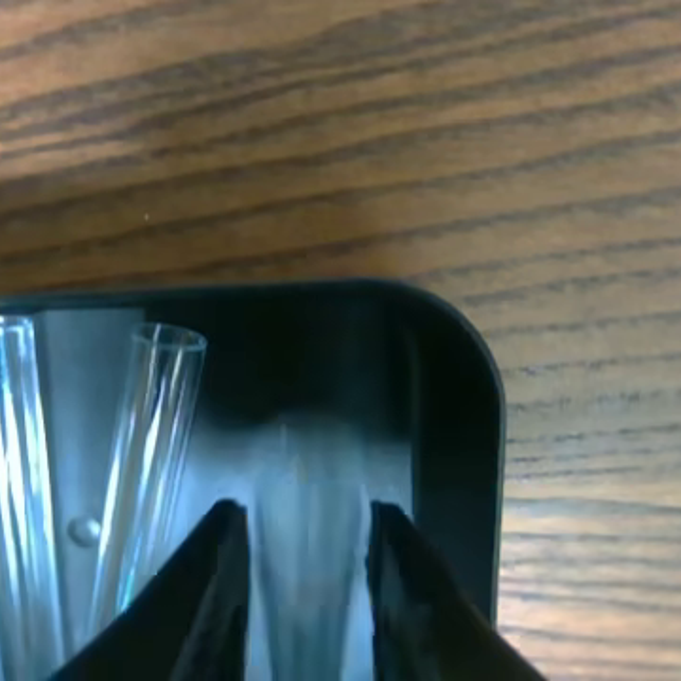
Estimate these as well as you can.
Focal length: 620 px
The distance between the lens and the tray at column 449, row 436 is 14.1cm.
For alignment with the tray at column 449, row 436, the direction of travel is right.
